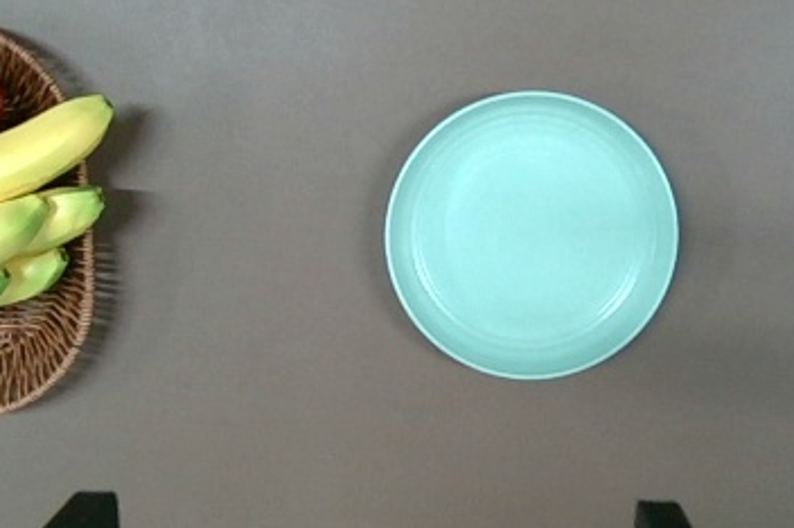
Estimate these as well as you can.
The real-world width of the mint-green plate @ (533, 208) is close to 198 millimetres.
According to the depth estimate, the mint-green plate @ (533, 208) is 612 millimetres from the camera.
